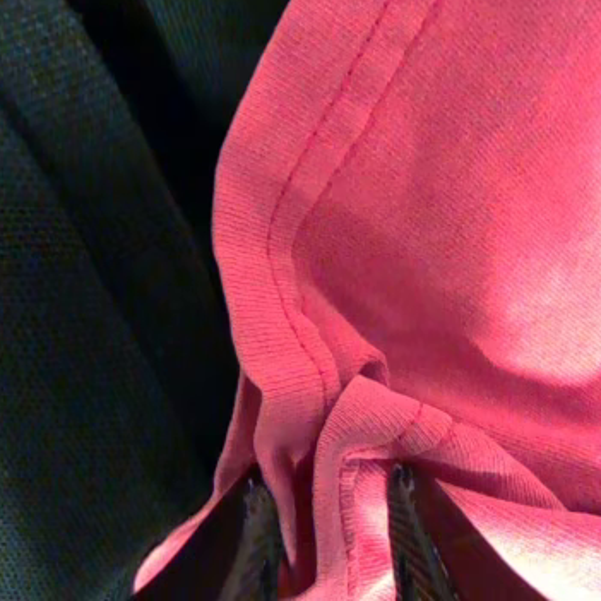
- gripper tip distance to the red cloth located at <547, 232>: 6 centimetres
